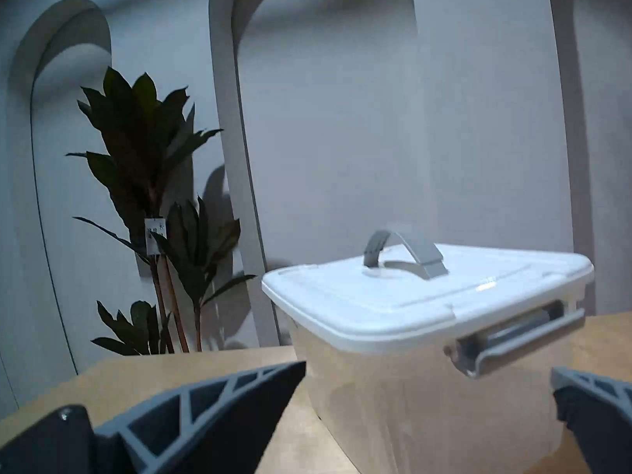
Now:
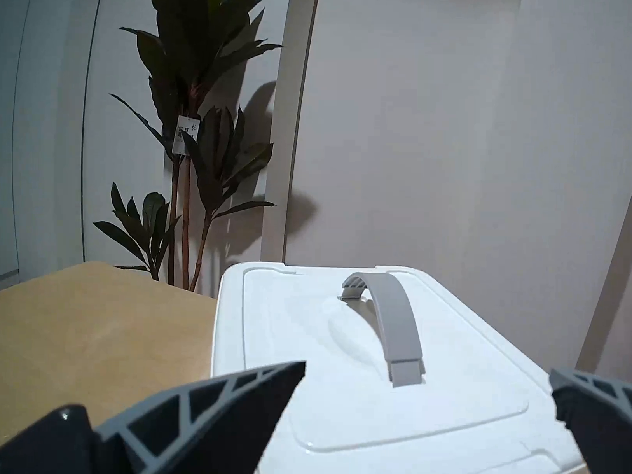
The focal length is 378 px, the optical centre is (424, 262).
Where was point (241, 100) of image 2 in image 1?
[197, 190]
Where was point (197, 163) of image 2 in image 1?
[173, 258]
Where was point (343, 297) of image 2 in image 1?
[366, 264]
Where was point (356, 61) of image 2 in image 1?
[290, 125]
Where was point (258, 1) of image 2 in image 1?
[188, 97]
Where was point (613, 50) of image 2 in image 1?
[508, 44]
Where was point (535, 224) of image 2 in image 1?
[495, 213]
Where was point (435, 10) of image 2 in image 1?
[346, 60]
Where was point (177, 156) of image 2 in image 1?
[152, 258]
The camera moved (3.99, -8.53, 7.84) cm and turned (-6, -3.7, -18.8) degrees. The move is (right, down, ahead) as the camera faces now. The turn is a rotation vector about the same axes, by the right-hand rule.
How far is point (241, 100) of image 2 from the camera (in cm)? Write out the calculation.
Same point in image 1: (197, 190)
Lens distortion: too large to triangulate
Depth ≈ 134.1 cm
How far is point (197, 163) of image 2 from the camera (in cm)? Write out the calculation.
Same point in image 1: (173, 258)
Lens distortion: too large to triangulate
Depth ≈ 121.6 cm
